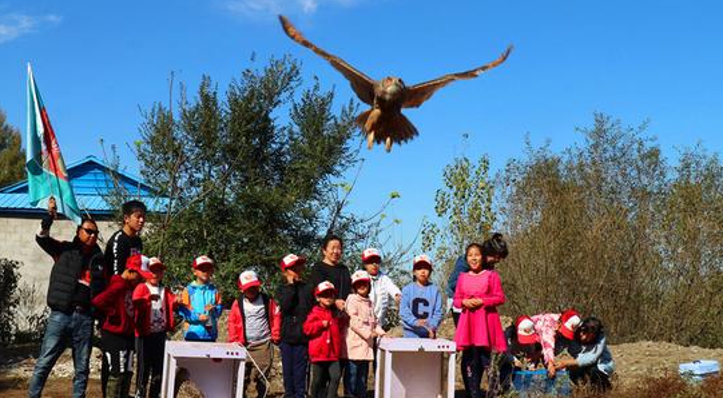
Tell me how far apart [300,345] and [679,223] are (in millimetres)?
8525

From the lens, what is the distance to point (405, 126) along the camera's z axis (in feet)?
34.9

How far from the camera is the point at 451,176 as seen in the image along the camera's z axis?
15.7 metres

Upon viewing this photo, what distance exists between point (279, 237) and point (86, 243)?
6.45 metres

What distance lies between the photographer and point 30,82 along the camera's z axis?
10971 millimetres

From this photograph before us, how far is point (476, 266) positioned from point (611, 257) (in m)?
6.04

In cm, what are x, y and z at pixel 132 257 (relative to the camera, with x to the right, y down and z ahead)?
(-207, 52, 785)

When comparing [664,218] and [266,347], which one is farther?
[664,218]

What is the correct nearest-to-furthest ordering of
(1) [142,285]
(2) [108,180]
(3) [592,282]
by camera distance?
(1) [142,285], (3) [592,282], (2) [108,180]

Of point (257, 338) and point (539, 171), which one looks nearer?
point (257, 338)

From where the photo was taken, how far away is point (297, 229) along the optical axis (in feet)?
47.7

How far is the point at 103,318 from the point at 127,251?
633 millimetres

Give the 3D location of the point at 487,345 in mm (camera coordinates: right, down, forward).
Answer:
(1241, 1445, 8521)

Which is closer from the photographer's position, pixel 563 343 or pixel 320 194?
pixel 563 343

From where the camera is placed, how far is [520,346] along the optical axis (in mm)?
9069

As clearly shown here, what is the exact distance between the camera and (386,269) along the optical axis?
586 inches

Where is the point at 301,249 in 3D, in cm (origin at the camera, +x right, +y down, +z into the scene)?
(-101, 84, 1454)

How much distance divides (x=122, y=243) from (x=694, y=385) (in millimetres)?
5274

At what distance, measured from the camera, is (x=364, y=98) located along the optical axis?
35.1 ft

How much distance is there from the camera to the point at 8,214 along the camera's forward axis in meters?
21.4

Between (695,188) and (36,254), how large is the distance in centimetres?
1534

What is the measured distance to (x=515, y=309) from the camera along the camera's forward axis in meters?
14.5

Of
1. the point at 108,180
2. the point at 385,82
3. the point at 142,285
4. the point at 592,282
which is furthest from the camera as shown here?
the point at 108,180
